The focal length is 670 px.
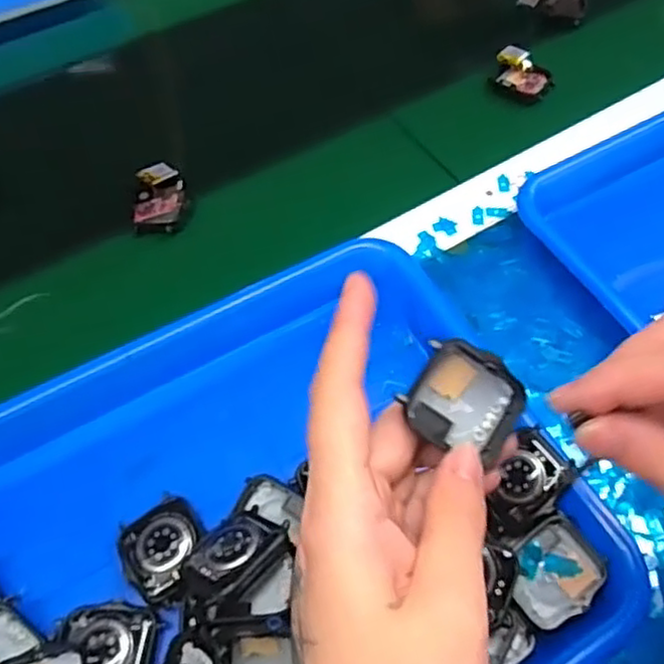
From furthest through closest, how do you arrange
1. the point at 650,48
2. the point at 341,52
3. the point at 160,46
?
1. the point at 341,52
2. the point at 160,46
3. the point at 650,48

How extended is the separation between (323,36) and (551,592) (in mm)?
962

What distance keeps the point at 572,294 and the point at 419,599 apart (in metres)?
0.258

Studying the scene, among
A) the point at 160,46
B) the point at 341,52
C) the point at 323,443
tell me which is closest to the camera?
the point at 323,443

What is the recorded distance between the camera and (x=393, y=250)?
0.396 metres

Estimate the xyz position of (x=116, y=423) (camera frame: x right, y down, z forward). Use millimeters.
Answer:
(-112, 47, 374)

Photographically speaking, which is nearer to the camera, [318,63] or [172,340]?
[172,340]

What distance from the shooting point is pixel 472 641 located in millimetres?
197

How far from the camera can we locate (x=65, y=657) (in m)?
0.313

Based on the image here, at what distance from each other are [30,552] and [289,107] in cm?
87.7

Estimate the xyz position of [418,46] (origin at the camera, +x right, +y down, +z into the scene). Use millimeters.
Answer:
(148, -492, 1118)

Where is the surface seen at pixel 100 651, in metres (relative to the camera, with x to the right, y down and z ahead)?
(-0.099, 0.137, 0.317)

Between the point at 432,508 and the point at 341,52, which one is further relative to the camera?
the point at 341,52

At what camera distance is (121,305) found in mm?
501

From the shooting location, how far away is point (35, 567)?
348 millimetres

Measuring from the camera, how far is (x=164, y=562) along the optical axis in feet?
1.101

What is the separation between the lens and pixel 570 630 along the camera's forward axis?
30.4cm

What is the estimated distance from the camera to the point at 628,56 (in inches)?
22.59

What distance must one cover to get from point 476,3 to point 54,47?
0.756 meters

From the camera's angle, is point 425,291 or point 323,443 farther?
point 425,291

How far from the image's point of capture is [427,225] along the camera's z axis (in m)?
0.442

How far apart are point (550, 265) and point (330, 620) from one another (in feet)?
0.941

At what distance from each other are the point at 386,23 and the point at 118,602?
1.002 metres
